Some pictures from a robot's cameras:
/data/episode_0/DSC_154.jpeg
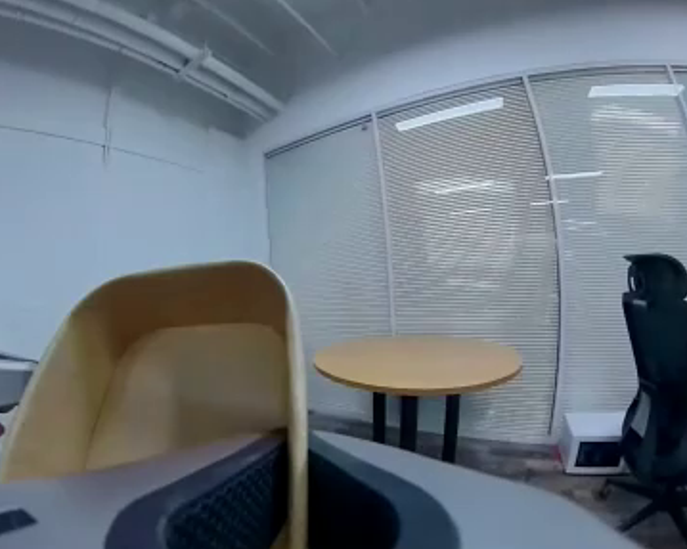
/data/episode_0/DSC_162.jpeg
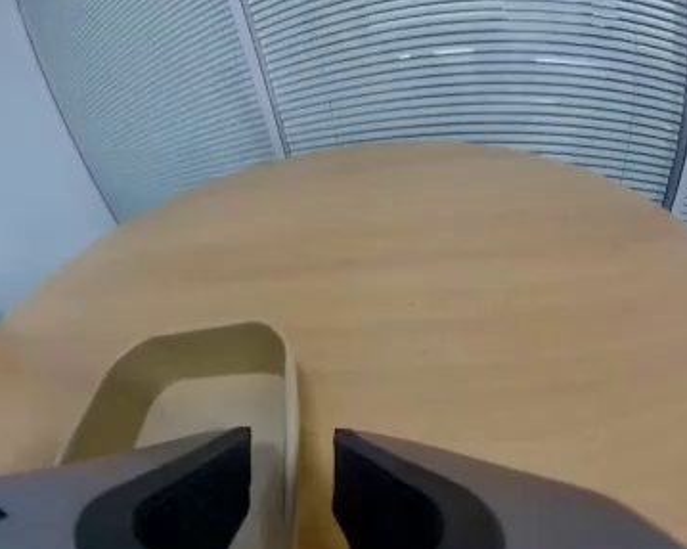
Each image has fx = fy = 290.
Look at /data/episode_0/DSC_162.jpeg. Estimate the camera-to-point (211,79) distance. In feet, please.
around 2.3 ft
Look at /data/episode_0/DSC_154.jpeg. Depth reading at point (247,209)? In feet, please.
around 8.6 ft
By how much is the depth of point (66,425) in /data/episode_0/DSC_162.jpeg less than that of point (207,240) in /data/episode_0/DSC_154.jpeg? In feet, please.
6.7 ft
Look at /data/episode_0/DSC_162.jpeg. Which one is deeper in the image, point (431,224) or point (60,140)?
point (60,140)
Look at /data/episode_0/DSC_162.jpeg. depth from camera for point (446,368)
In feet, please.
around 0.5 ft
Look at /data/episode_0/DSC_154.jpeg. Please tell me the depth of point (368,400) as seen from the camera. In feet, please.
around 7.1 ft
